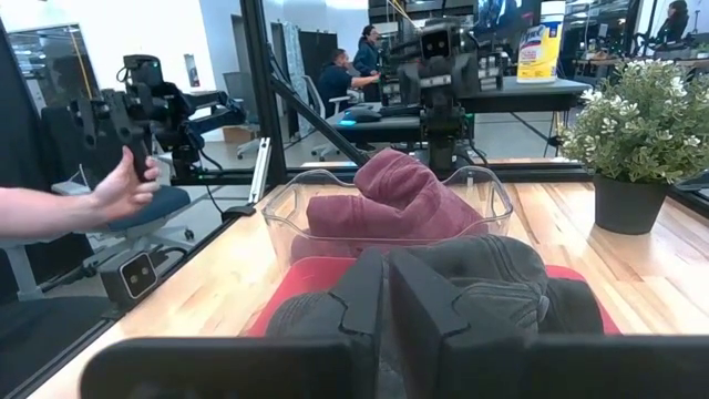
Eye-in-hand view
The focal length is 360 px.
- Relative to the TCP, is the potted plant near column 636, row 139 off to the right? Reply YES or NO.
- YES
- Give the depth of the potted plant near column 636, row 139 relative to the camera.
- roughly 16.0 inches
